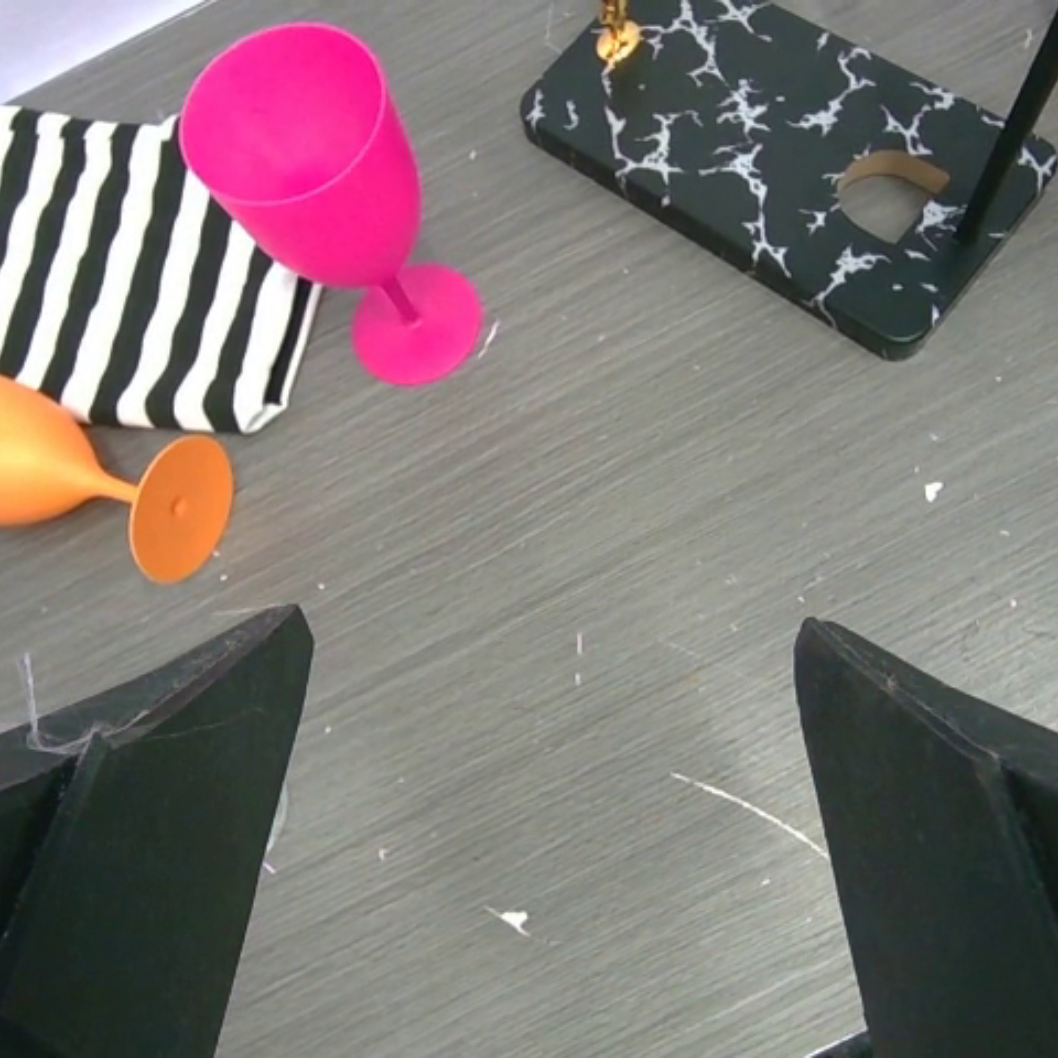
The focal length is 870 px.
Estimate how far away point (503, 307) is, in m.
0.474
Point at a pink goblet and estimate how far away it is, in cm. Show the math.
Position in the image: (294, 142)
Opposite edges: (230, 47), (471, 348)
Apparent size = √((471 − 230)² + (348 − 47)²) = 386 px
Physical size ≈ 18.1 cm
Depth = focal length × physical size ÷ apparent size = 870 × 18.1 ÷ 386 = 40.8 cm
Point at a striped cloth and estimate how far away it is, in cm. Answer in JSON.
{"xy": [65, 263], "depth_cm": 51.9}
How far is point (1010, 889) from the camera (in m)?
0.079
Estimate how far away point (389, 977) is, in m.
0.389
